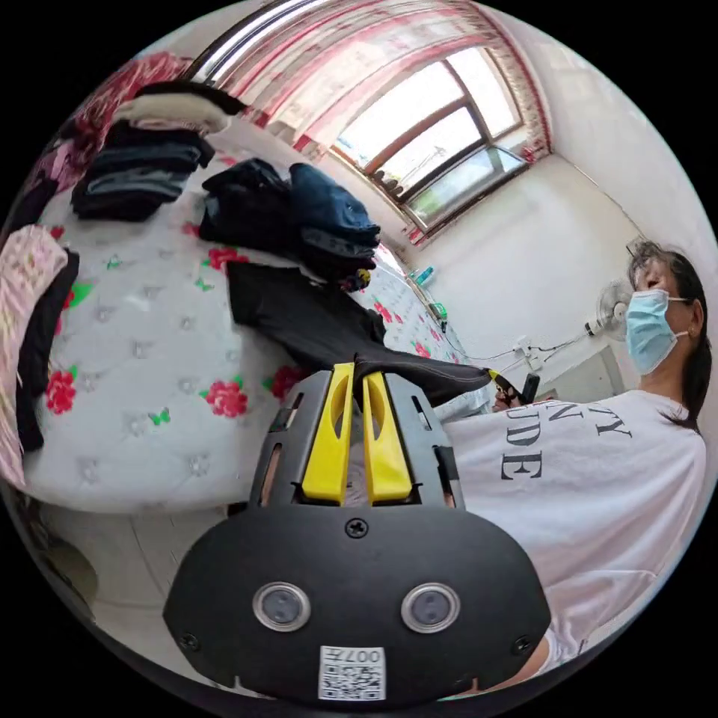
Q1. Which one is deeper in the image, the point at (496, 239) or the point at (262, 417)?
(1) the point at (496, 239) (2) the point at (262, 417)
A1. 1

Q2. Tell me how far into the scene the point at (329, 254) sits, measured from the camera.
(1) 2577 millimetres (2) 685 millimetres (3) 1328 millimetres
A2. 2

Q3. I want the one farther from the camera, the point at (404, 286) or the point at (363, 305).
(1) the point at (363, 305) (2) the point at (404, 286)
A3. 2

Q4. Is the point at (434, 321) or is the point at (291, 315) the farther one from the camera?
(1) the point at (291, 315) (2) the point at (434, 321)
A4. 2

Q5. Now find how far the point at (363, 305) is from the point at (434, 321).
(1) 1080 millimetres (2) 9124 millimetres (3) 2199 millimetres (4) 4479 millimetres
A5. 1

